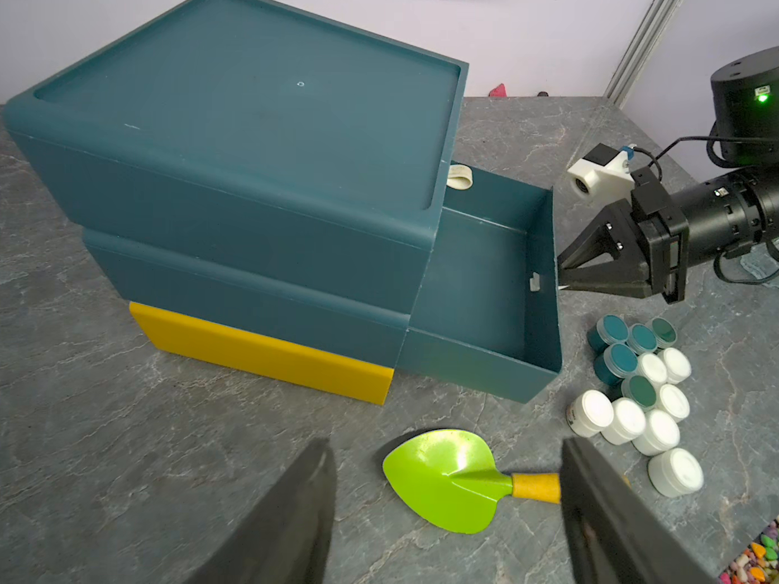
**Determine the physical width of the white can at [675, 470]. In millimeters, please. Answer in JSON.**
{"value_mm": 45}

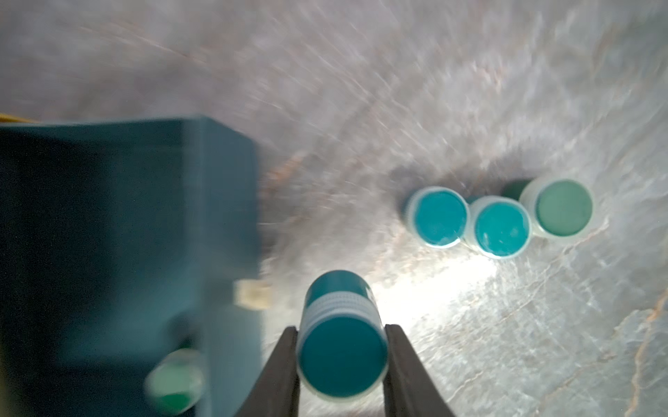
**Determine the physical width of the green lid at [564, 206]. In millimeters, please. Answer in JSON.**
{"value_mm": 30}

